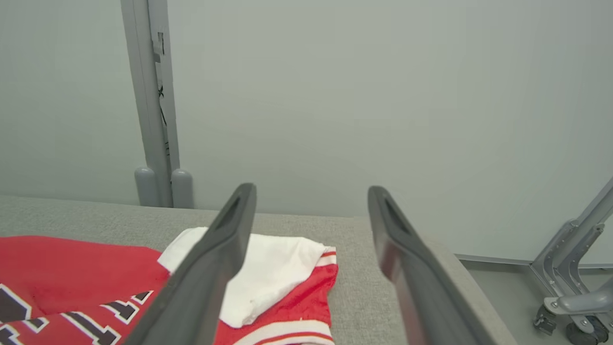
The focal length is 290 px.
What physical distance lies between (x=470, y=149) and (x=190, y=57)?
0.56 m

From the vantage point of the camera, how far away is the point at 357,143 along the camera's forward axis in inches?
22.43

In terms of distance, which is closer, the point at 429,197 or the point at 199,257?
the point at 199,257

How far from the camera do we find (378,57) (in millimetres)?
483

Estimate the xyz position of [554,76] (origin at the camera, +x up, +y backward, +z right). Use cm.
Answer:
(17.9, -50.2, 45.8)

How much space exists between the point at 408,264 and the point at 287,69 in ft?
1.52

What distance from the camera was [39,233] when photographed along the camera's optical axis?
26.9 centimetres

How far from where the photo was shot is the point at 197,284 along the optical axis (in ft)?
0.22

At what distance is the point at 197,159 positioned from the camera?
0.58 m

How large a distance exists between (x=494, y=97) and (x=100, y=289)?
2.098 ft

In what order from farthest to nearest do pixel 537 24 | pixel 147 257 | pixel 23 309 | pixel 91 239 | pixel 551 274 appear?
pixel 551 274 > pixel 537 24 > pixel 91 239 > pixel 147 257 > pixel 23 309

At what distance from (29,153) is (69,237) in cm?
41.9

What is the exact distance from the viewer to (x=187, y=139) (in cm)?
55.3

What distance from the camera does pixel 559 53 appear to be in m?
0.48

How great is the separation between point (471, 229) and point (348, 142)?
1.374ft

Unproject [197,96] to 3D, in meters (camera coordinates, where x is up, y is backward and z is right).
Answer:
(0.135, -0.509, -0.192)

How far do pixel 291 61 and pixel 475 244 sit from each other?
0.66 meters

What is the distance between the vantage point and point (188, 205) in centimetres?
62.7

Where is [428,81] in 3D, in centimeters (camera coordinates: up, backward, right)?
(16.4, -50.7, 21.9)

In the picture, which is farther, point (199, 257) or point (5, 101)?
point (5, 101)

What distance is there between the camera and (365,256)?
309 mm

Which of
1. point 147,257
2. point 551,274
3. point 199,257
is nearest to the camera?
point 199,257

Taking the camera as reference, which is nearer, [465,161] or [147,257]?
[147,257]
